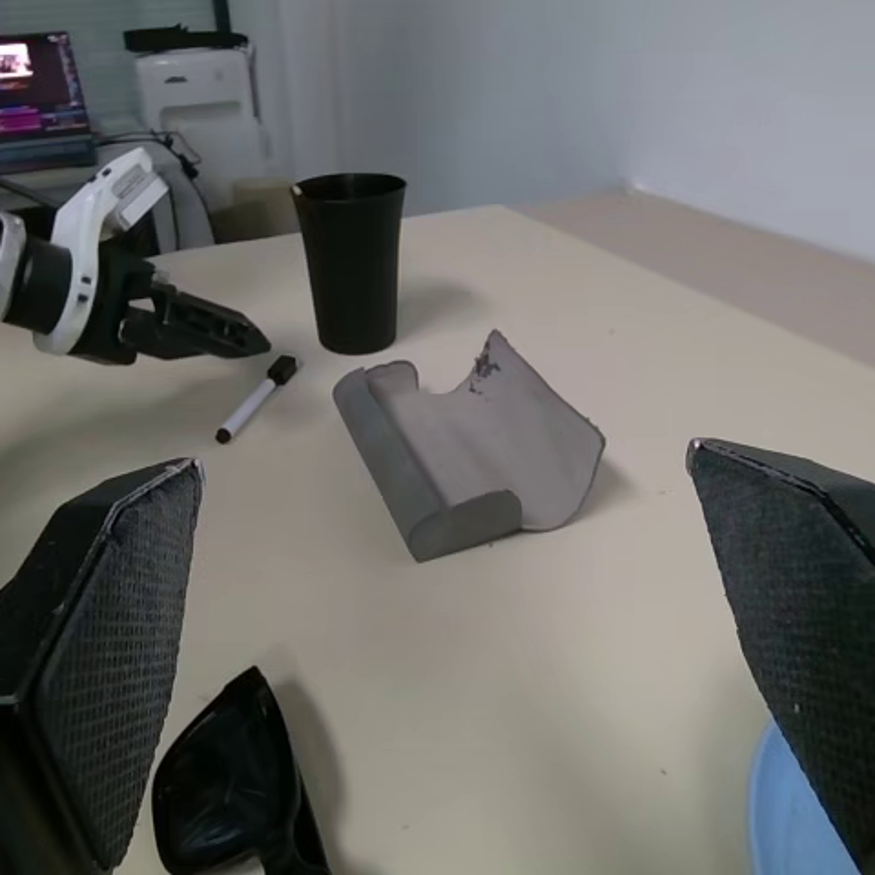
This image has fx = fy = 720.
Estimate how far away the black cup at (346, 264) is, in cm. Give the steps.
Real size: about 6.2 cm
Edge pixels: (308, 264), (396, 264)
Size in pixels = 396 - 308 = 88 px
Depth = focal length * real size / size in pixels = 720 * 6.2 / 88 = 50.7 cm
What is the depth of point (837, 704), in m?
0.071
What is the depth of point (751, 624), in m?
0.086
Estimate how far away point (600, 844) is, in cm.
22.0
